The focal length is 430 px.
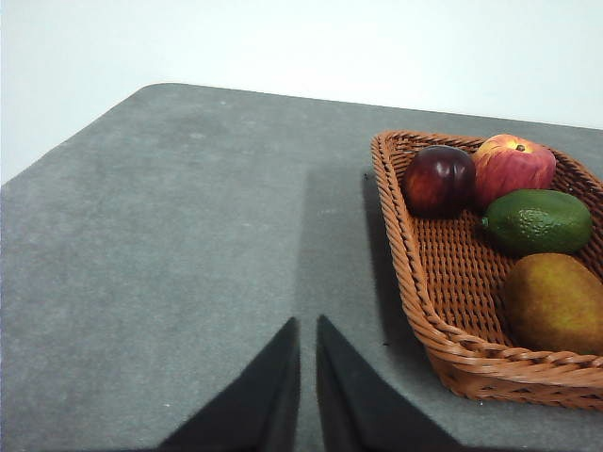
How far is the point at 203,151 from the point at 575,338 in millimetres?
398

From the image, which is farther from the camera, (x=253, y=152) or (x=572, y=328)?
(x=253, y=152)

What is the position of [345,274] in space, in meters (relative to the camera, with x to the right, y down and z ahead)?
(0.028, 0.037, 0.328)

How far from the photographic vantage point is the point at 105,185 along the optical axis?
0.403 m

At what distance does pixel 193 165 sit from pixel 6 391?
0.933 ft

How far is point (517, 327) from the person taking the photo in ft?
0.873

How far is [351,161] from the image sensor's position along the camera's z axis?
20.05 inches

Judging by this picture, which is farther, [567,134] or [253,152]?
[567,134]

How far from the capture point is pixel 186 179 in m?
0.432

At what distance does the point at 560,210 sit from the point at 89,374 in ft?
1.100

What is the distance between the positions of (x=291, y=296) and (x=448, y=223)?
171 millimetres

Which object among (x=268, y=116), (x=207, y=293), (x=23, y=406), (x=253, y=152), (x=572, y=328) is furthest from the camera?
(x=268, y=116)

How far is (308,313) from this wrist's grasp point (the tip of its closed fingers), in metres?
0.167

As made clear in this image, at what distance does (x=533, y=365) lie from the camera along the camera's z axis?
0.194m

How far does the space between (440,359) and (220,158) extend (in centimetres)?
34.9

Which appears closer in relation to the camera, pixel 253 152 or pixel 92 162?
pixel 92 162

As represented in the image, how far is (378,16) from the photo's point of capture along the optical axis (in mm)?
635

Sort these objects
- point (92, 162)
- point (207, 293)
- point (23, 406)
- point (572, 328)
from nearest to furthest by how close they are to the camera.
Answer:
point (23, 406) < point (572, 328) < point (207, 293) < point (92, 162)

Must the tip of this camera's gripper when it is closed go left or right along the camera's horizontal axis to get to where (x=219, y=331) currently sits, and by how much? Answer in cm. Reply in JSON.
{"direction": "left", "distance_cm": 5.7}

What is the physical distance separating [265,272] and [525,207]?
20.5cm

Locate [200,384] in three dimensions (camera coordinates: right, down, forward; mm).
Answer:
(-59, 86, 234)

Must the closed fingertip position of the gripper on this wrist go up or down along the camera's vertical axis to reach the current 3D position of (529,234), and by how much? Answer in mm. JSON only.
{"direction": "up", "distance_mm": 23}

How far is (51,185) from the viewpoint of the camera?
39.4 cm

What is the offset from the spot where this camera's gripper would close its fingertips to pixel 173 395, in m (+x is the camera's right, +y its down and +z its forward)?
(-0.072, 0.060, 0.104)

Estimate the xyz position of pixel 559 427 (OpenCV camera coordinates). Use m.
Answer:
(0.137, 0.110, 0.234)

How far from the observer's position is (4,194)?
1.231 feet

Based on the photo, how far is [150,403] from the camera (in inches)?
8.75
